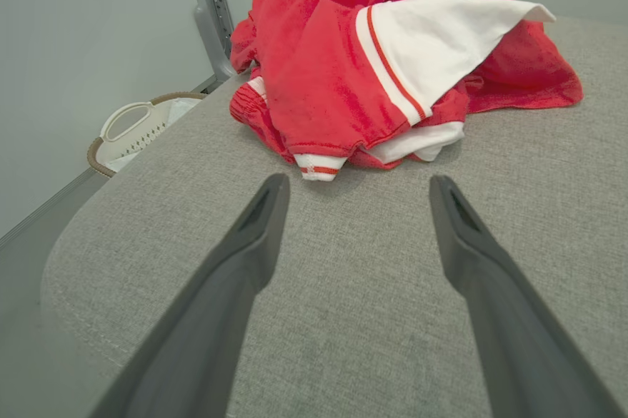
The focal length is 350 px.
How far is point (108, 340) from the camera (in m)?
0.174
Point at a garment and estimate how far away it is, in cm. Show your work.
Position in the image: (349, 58)
Endpoints: (241, 86), (543, 30)
Size in the image = √((543 − 241)² + (86 − 30)²) = 307 px
Actual size ≈ 20.8 cm
Distance = focal length × actual size / size in the image = 350 × 20.8 / 307 = 23.7 cm
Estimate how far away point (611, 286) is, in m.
0.164
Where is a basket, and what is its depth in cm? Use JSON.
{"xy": [133, 125], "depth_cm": 67.4}
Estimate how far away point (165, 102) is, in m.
0.722
